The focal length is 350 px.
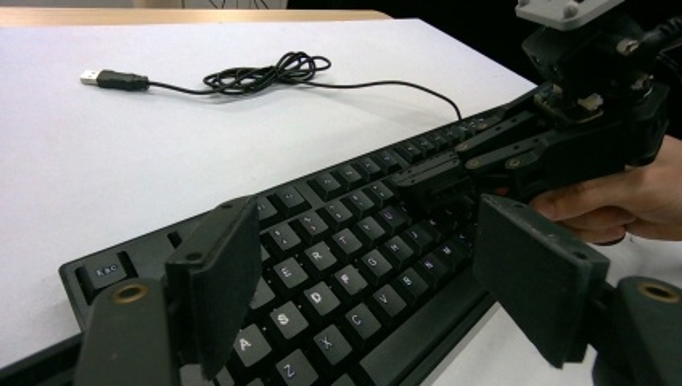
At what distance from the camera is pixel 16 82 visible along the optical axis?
0.809 feet

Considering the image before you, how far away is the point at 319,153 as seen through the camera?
0.28 metres

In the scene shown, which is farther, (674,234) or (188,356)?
(674,234)

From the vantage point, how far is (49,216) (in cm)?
17.9

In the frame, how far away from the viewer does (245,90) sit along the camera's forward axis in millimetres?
306

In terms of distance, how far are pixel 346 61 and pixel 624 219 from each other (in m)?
0.32

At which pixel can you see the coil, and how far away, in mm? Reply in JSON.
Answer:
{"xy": [266, 76], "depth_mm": 317}

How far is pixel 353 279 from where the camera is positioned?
0.17 m

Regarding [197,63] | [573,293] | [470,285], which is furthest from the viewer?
[197,63]

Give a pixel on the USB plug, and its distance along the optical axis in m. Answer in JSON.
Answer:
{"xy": [100, 78], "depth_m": 0.262}

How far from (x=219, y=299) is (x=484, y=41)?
97.6cm

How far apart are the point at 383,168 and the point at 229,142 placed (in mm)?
115

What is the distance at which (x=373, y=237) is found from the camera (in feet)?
0.64

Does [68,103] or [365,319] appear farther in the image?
[68,103]

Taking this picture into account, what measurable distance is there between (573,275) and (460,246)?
5.81 inches

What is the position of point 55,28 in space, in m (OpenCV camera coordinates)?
(-0.256, -0.148, 0.311)

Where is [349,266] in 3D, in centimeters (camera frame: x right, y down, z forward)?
(0.5, 3.7, 17.9)

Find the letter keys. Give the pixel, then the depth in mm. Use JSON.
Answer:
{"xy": [348, 280], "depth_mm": 172}

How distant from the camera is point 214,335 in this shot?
2.75 inches

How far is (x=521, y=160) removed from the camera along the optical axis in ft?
0.60
